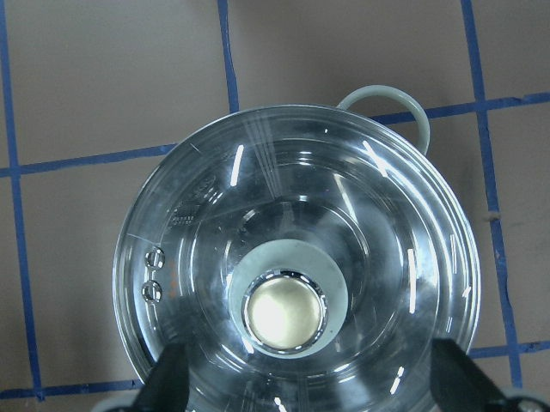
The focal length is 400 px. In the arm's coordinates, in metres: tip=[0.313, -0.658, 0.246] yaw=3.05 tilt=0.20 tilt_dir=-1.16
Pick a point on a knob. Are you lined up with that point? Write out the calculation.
Knob: at (285, 314)
Spot straight below the gripper: (309, 329)
Offset right in the image ≈ -0.011 m
Offset up in the image ≈ 0.007 m
Image right, in the arm's axes = (cos(yaw), sin(yaw)) = (cos(3.05), sin(3.05)) = (-0.996, 0.091)
Image up, in the arm's axes = (-sin(yaw), cos(yaw)) = (-0.091, -0.996)
Move = offset right · image right + offset up · image up = -0.011 · (-0.996, 0.091) + 0.007 · (-0.091, -0.996) = (0.010, -0.008) m
Target = tip + move = (0.313, -0.658) + (0.010, -0.008) = (0.323, -0.666) m
Length of the move = √(0.010² + (-0.008)²) = 0.013 m
Lined up (within 0.02 m)? 0.013 < 0.02, so yes
